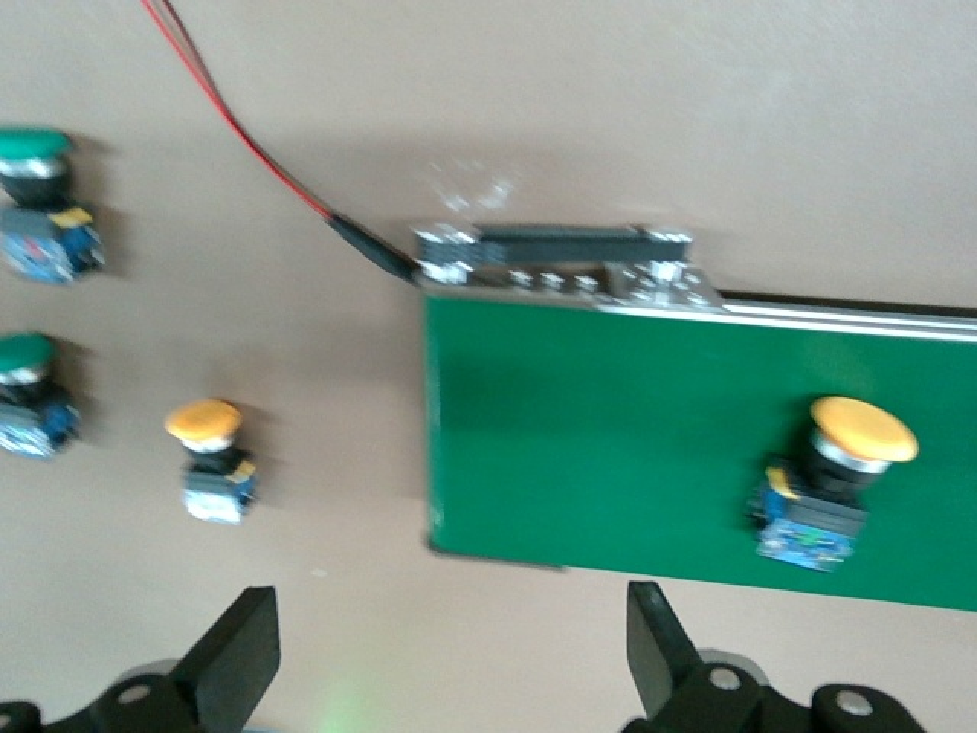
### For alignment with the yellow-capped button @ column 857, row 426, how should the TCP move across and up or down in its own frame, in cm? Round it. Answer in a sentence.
In the gripper's frame, pointing the fingers straight at the yellow-capped button @ column 857, row 426 calls for a shift of 17 cm right and 3 cm up.

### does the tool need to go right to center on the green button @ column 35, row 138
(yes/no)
no

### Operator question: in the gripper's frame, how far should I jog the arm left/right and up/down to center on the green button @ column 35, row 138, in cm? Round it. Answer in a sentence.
The in-plane displacement from the gripper axis to the green button @ column 35, row 138 amounts to 23 cm left and 17 cm up.

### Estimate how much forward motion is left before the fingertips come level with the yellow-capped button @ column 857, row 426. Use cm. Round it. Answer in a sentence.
The forward offset of the yellow-capped button @ column 857, row 426 from the gripper's fingertips along the gripper's pointing direction is 9 cm.

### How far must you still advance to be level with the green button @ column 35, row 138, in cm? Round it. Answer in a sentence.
To be level with the green button @ column 35, row 138, the gripper must still advance 16 cm.

